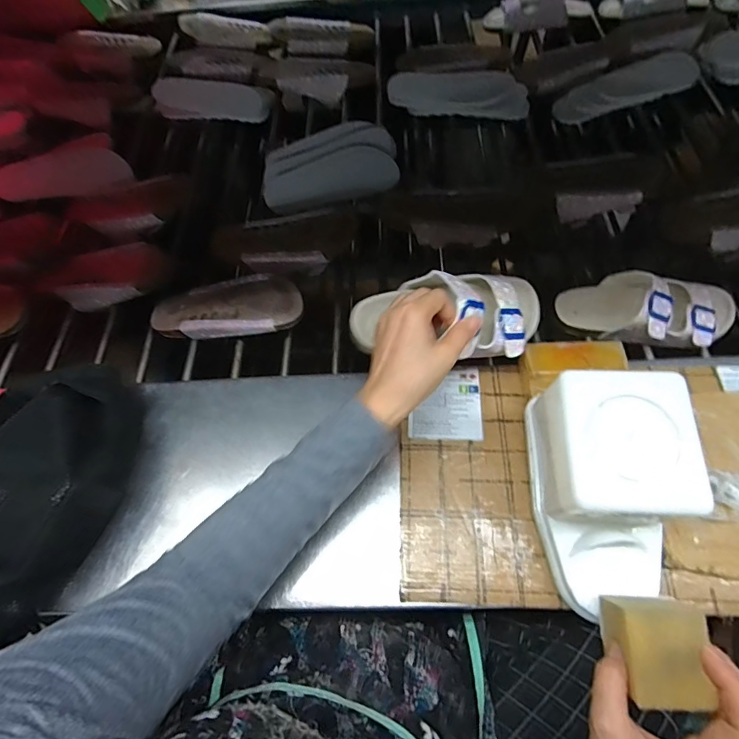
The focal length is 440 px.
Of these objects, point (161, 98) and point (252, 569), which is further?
point (161, 98)

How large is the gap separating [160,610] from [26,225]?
68.5 cm

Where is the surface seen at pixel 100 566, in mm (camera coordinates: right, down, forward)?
(-255, 187, 416)

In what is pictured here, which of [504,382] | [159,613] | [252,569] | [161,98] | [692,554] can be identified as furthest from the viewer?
[161,98]

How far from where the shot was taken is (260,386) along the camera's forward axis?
506 mm

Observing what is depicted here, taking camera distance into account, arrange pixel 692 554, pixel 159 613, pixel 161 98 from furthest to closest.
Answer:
pixel 161 98 > pixel 692 554 > pixel 159 613

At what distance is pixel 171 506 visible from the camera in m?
0.446

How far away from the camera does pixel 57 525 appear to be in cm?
37.6

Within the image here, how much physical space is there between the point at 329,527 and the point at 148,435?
22.6 centimetres

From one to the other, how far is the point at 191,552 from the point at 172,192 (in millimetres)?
603

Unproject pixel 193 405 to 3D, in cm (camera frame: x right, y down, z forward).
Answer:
(-20.0, 4.1, 49.9)

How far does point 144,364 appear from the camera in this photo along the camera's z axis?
584 millimetres

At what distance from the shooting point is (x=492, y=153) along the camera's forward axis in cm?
77.8

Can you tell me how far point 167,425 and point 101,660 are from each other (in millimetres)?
287

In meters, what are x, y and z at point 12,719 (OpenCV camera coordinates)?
(-0.143, 0.140, 0.175)

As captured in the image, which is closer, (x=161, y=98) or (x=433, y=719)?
(x=433, y=719)

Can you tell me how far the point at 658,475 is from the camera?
32.0 cm

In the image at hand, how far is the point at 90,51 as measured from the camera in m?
0.947

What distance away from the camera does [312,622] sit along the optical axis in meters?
0.461

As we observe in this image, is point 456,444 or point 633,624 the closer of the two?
point 633,624

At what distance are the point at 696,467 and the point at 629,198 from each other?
1.522 feet

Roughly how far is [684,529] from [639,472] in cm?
12.0

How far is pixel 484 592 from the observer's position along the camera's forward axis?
0.383 metres
